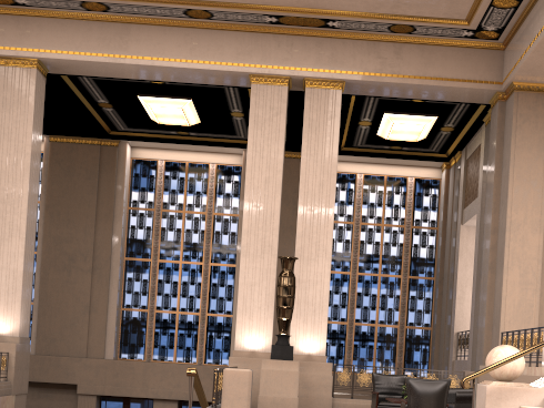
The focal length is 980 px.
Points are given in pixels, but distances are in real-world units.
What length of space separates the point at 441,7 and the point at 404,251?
31.2ft

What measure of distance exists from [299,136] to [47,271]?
24.2 feet

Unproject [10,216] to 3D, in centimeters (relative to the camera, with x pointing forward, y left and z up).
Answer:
(1893, 492, -27)

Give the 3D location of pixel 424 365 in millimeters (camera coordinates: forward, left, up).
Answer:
(25522, -4048, -4251)

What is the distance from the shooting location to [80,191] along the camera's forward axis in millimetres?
25801

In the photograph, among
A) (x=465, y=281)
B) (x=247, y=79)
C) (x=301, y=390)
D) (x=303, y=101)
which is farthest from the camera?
(x=465, y=281)

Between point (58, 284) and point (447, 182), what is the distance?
34.1ft

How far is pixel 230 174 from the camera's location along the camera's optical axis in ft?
86.8

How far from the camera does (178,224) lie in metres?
26.3

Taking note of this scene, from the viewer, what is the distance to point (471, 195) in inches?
893

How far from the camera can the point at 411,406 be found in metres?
13.4

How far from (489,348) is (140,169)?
1177 centimetres

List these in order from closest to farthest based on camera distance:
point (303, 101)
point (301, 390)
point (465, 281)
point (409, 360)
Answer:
point (301, 390)
point (303, 101)
point (465, 281)
point (409, 360)

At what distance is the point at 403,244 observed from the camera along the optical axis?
26.0 metres

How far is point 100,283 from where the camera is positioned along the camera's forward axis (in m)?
25.5

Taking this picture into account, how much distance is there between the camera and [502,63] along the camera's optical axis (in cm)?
1899

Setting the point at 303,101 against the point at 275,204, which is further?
the point at 303,101

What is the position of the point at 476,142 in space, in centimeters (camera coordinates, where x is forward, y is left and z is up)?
(2245, -466, 139)

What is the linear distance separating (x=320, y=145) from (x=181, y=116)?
16.0 feet

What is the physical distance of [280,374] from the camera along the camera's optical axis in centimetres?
1674

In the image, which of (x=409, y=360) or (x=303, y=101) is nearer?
(x=303, y=101)

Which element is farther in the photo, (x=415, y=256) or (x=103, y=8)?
(x=415, y=256)

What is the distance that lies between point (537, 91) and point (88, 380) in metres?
13.2
